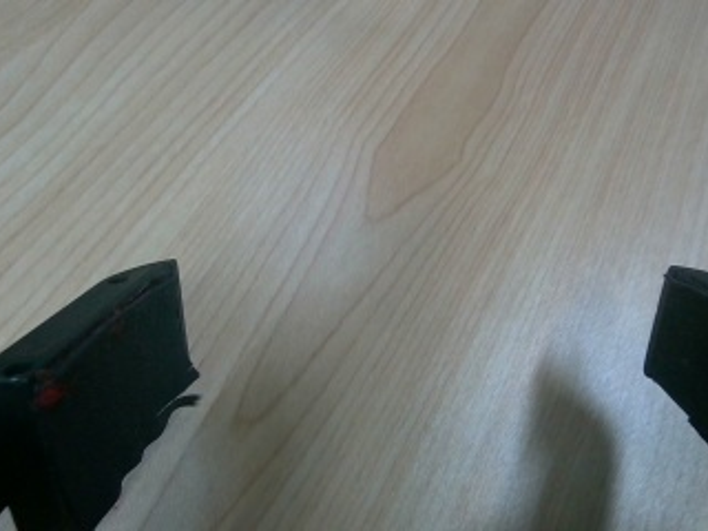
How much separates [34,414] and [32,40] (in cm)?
15.8

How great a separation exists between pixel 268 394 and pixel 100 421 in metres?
0.04

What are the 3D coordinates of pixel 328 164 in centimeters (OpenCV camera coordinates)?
(-0.7, -2.9, 13.8)

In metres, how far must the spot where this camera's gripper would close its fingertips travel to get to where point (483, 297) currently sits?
0.02

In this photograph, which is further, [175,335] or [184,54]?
[184,54]

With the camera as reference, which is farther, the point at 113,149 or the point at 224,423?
the point at 113,149

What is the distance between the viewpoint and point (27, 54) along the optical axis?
16.1 centimetres

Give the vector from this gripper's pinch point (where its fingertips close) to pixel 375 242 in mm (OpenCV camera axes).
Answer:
(-8, -14, 13)

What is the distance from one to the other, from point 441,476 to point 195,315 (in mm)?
67

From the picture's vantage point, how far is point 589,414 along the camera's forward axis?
0.10 metres

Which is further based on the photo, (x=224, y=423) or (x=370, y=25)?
(x=370, y=25)

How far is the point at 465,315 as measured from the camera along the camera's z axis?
11.6 centimetres

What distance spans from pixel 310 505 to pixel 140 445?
38mm

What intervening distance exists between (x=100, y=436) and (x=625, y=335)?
111 mm

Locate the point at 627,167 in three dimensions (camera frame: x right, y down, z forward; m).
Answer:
(0.080, -0.029, 0.137)

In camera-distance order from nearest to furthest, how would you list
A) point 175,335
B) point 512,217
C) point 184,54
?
point 175,335
point 512,217
point 184,54

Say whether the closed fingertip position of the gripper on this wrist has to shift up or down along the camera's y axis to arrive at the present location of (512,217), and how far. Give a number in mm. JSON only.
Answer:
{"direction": "up", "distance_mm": 21}

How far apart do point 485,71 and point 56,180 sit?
0.13m

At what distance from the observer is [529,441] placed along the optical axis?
0.336 ft

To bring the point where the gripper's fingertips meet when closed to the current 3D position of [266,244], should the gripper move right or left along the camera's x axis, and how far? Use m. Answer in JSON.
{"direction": "left", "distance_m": 0.036}

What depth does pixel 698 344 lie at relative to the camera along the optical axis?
75 mm

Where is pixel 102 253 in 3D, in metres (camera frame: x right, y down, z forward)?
(-0.064, -0.003, 0.125)

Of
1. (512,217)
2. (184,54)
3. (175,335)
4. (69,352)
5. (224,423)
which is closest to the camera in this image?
(69,352)

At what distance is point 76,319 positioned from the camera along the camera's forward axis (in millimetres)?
68

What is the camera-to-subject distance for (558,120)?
145 millimetres

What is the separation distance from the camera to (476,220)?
0.13 metres

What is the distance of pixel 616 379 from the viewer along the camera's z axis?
0.11 metres
